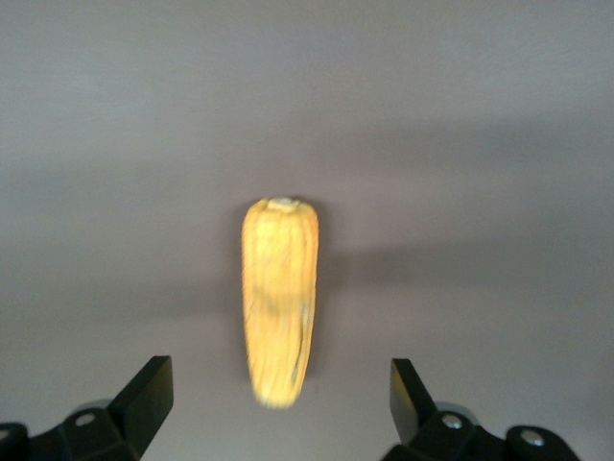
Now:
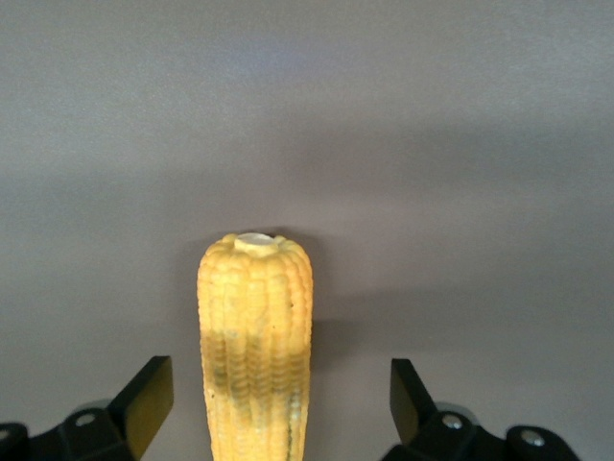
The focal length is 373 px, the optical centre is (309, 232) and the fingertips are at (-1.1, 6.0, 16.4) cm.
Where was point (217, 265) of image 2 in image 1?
[258, 217]
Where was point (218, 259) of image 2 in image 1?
[258, 214]
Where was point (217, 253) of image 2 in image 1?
[257, 210]
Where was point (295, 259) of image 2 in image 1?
[308, 215]
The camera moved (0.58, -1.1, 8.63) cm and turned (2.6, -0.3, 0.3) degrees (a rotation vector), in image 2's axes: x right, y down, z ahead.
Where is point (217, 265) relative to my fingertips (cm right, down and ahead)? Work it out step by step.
Match in image 1: (258, 217)
Lens distortion: small
Without the rotation = (258, 217) rotated by (-2.6, 0.3, -0.3) degrees = (260, 234)
Disparity in x = 260 − 217 = 43 px
Pixels from centre = 260 − 309 = -49 px
Depth = (focal length × move right − pixels from centre × move ahead) ÷ disparity = (373 × 0.58 − (-49) × 8.63) ÷ 43 = (216.34 − (-422.87)) ÷ 43 = 639.21 ÷ 43 = 14.9 cm
Right of the camera = (x − centre x) × depth ÷ focal length = (217 − 309) × 14.9 ÷ 373 = -3.7 cm
Down from the camera = (y − centre y) × depth ÷ focal length = (265 − 232) × 14.9 ÷ 373 = 1.3 cm
From the fingertips = (right, down, depth) − fingertips = (-3.7, 1.3, 14.9) − (-1.1, 6.0, 16.4) = (-2.6, -4.7, -1.5) cm
Between the fingers? no
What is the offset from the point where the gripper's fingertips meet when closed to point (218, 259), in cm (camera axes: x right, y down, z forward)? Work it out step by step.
Match in image 1: (258, 214)
Lens distortion: small
Without the rotation = (258, 214) rotated by (-2.6, 0.3, -0.3) degrees = (260, 231)
Disparity in x = 260 − 218 = 42 px
Pixels from centre = 260 − 309 = -49 px
Depth = (focal length × move right − pixels from centre × move ahead) ÷ disparity = (373 × 0.58 − (-49) × 8.63) ÷ 42 = (216.34 − (-422.87)) ÷ 42 = 639.21 ÷ 42 = 15.2 cm
Right of the camera = (x − centre x) × depth ÷ focal length = (218 − 309) × 15.2 ÷ 373 = -3.7 cm
Down from the camera = (y − centre y) × depth ÷ focal length = (259 − 232) × 15.2 ÷ 373 = 1.1 cm
From the fingertips = (right, down, depth) − fingertips = (-3.7, 1.1, 15.2) − (-1.1, 6.0, 16.4) = (-2.6, -4.9, -1.2) cm
Between the fingers? no
